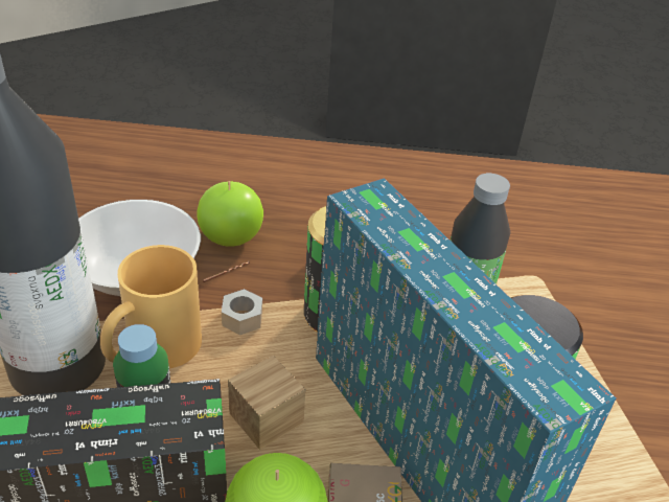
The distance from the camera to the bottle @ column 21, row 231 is 55.6 centimeters.
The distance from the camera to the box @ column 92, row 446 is 55.7 centimeters.
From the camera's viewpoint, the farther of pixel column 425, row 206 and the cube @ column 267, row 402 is pixel column 425, row 206.
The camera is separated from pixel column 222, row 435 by 57.1 centimeters.
